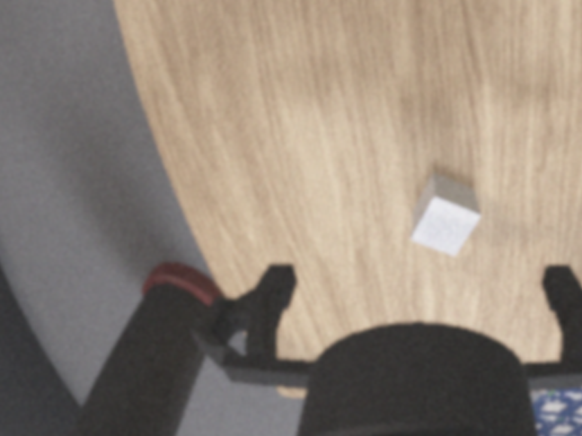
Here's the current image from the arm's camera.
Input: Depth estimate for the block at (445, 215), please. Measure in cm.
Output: 22.0 cm
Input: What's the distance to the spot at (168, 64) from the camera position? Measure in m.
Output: 0.247 m
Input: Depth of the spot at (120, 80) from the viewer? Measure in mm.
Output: 264 mm
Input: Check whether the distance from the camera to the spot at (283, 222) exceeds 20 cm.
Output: Yep
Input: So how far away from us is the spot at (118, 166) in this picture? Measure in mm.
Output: 310 mm
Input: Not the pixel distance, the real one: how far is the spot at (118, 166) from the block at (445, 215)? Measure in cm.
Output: 25.5 cm
